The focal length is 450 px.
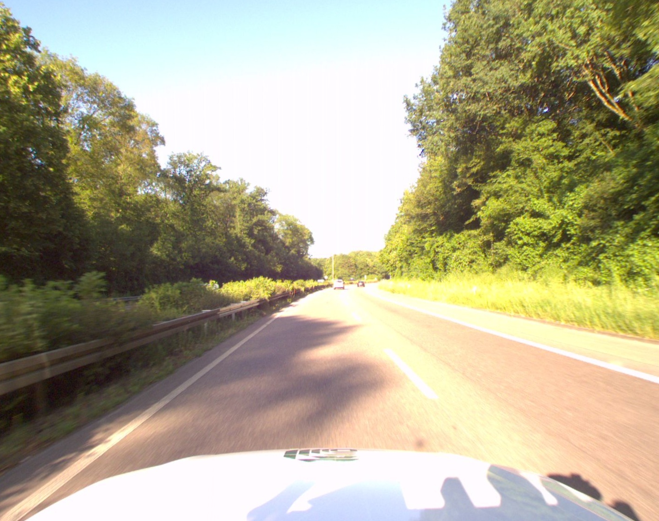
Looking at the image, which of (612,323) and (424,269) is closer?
(612,323)

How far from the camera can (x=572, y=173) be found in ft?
83.9

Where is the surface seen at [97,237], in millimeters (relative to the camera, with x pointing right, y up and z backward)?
(-20397, 1913, -38682)

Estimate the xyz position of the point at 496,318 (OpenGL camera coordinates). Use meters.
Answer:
(6.42, -2.26, -17.59)

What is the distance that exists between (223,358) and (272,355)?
3.28 ft

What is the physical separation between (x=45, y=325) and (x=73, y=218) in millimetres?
31810

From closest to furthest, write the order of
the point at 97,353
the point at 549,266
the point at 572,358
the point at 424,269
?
1. the point at 97,353
2. the point at 572,358
3. the point at 549,266
4. the point at 424,269

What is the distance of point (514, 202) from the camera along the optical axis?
2777cm

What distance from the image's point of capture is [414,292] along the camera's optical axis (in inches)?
1676

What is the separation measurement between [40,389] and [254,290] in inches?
598

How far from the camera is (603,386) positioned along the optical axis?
642 centimetres

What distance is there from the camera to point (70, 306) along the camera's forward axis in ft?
18.9

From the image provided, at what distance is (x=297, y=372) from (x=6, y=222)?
26453 millimetres

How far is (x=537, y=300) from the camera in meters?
17.9

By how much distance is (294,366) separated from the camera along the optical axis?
7999 millimetres

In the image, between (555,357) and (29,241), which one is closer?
(555,357)

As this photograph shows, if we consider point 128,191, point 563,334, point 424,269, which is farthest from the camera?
point 128,191

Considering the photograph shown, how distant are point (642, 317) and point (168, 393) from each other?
11891mm

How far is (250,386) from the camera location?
6408 mm

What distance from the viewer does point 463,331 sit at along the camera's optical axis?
1339cm

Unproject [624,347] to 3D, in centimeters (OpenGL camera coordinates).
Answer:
(640, -189, -997)

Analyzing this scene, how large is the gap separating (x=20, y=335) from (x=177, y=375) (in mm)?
2952

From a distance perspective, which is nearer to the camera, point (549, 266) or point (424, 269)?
point (549, 266)
